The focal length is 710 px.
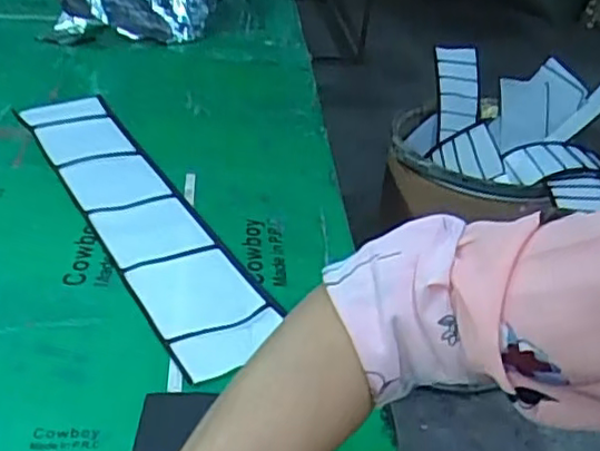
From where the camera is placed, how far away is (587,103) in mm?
1345

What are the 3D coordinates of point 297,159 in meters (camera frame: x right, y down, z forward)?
(-0.003, -0.076, 0.823)

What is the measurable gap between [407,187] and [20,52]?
686mm

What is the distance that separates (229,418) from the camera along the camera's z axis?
0.947ft

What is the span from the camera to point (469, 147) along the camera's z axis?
119.6 centimetres

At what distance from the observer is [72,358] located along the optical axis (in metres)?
0.528

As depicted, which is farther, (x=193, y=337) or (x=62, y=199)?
(x=62, y=199)

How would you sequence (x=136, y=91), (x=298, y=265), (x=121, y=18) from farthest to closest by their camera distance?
(x=121, y=18) > (x=136, y=91) > (x=298, y=265)

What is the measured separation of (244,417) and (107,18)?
890 millimetres

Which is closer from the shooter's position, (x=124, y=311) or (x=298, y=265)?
(x=124, y=311)

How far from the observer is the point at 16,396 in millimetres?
486

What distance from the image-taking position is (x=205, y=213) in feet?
2.299

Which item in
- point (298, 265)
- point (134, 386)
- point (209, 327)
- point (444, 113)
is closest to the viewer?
point (134, 386)

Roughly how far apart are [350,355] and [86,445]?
245 millimetres

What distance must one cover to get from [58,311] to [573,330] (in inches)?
16.72

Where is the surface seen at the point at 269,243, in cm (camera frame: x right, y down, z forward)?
(-2.8, 1.7, 67.4)

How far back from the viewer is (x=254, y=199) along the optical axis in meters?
0.725

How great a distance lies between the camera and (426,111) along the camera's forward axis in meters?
1.515

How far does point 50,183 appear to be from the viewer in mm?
722

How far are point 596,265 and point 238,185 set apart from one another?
535mm

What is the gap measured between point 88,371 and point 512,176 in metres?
0.883

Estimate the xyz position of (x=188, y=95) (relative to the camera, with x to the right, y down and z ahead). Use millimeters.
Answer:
(-143, -167, 917)

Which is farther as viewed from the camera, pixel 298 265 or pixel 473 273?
pixel 298 265
